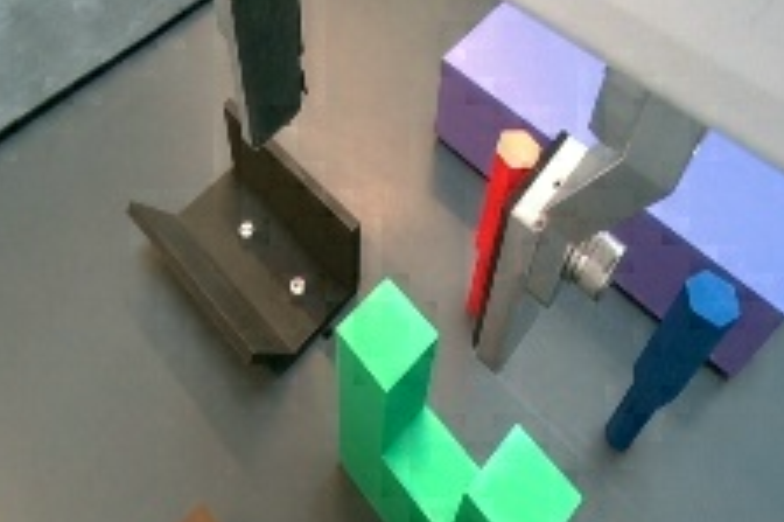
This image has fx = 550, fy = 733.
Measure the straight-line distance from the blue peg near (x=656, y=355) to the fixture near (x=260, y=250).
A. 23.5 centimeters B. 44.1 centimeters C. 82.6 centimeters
A
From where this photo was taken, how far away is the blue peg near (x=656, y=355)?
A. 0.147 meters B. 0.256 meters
B
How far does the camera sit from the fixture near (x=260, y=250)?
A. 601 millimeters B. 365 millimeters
B
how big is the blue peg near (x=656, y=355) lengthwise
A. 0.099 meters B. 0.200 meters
A
